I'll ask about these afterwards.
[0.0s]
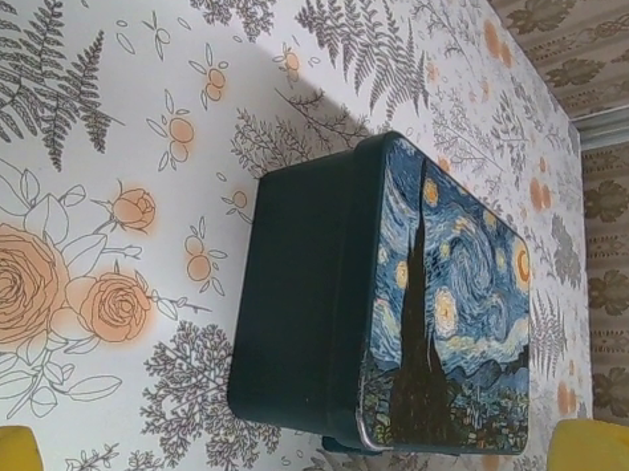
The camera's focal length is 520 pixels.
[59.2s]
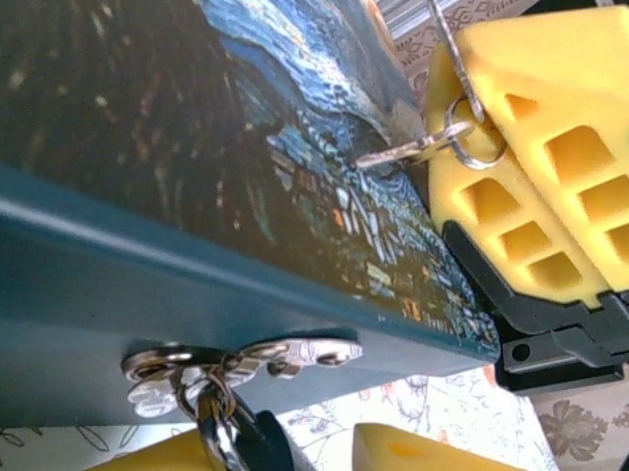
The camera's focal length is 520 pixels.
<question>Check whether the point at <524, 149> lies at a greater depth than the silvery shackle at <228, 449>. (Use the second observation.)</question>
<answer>Yes.</answer>
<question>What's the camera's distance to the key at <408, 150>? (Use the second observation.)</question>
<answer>The estimated depth of the key at <408, 150> from the camera is 10.5 centimeters.</answer>
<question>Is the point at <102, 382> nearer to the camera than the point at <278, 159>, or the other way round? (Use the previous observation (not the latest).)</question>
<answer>Of the point at <102, 382> and the point at <278, 159>, the one nearer the lens is the point at <102, 382>.</answer>
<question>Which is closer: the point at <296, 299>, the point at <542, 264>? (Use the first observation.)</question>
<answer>The point at <296, 299> and the point at <542, 264> differ in depth, and the closer of them is the point at <296, 299>.</answer>
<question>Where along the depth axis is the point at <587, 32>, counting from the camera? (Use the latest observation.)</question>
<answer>Looking through the camera, the point at <587, 32> is about 10.4 centimeters away.</answer>
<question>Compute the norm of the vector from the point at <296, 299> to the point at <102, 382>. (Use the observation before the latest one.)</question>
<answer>The point at <102, 382> lies at a distance from the point at <296, 299> of about 8.3 centimeters.</answer>
